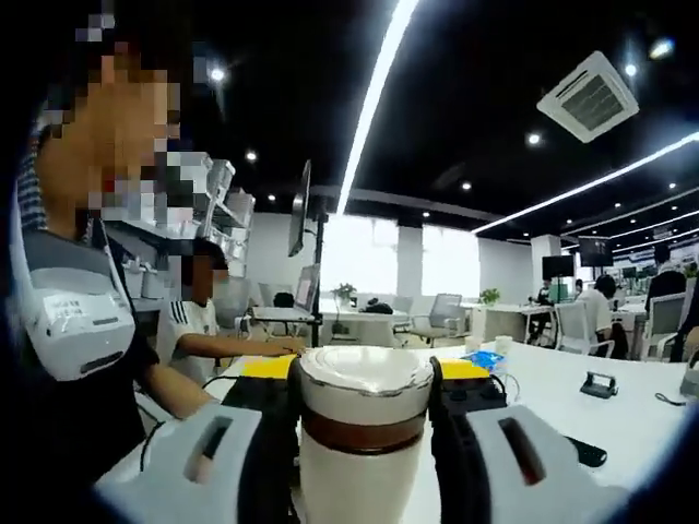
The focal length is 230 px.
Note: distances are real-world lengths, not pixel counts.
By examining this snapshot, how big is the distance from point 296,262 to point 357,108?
3100 millimetres

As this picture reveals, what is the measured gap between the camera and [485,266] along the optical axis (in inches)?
194.80

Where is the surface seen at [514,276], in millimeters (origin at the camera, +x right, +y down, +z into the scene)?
(3947, 503, 4912)

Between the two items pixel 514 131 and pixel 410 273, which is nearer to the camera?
pixel 514 131

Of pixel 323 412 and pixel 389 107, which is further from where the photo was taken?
pixel 389 107

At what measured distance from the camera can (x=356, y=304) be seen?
8.277ft

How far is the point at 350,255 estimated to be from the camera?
15.632 ft

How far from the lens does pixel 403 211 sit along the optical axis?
5087 mm

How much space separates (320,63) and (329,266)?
12.057 feet

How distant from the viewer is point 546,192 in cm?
313.0

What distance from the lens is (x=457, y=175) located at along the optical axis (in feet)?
11.008

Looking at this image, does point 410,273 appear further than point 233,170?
Yes

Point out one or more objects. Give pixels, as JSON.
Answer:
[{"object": "cup lid", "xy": [363, 382]}]

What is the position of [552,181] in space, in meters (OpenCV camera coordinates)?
(3.294, -1.292, 2.770)

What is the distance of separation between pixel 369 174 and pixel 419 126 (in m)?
1.352

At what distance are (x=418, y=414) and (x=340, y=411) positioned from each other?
0.034 meters

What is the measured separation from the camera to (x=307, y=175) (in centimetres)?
91.0

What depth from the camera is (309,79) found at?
5.896 ft
